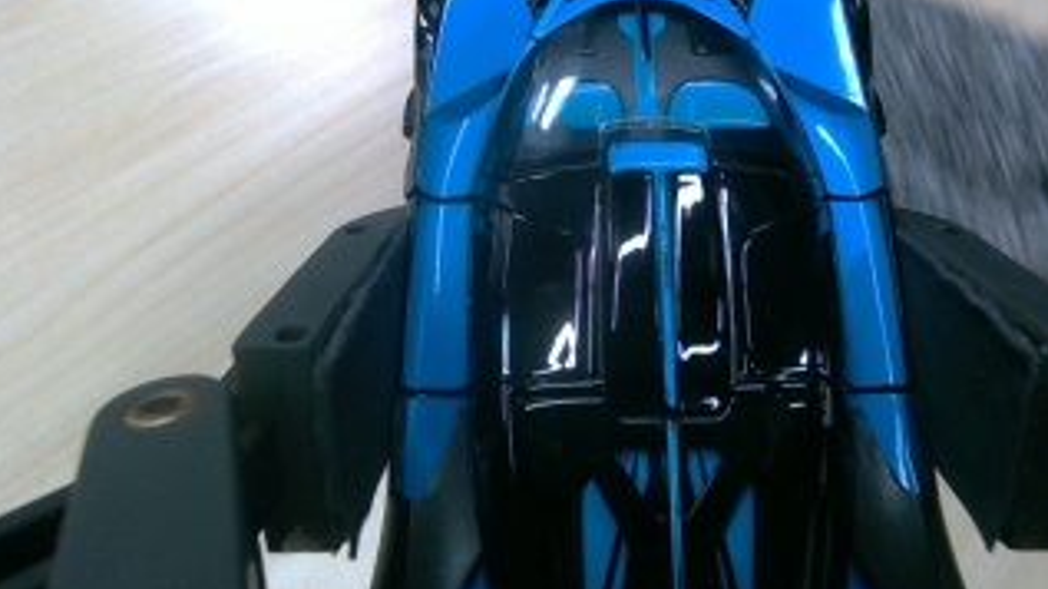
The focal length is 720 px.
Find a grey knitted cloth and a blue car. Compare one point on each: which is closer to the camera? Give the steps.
Grey knitted cloth: pixel (1006, 104), depth: about 14.9 cm
Blue car: pixel (656, 451), depth: about 7.0 cm
Comparison: 7.0 < 14.9
Closer to the camera: blue car
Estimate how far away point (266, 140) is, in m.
0.241
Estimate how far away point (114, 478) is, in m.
0.055
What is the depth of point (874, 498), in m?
0.073
